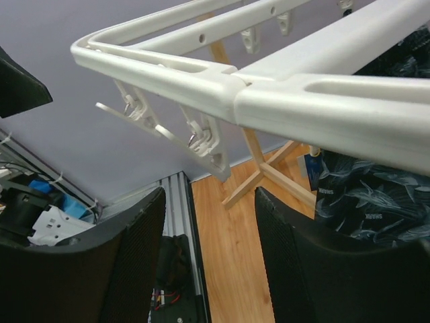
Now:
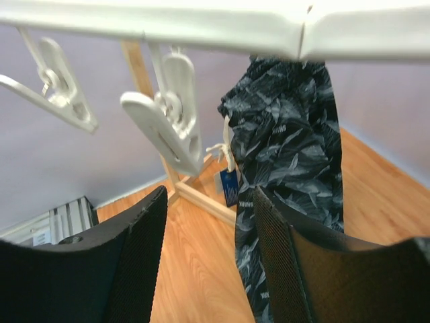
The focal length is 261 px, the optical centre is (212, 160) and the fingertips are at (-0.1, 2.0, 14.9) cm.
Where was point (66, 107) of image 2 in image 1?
[139, 119]
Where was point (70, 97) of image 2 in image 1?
[142, 113]
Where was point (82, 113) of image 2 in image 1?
[153, 122]
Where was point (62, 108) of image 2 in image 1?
[137, 120]
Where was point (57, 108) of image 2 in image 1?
[133, 121]
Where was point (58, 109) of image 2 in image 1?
[134, 121]
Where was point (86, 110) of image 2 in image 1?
[154, 120]
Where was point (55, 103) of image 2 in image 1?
[132, 117]
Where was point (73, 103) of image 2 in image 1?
[145, 117]
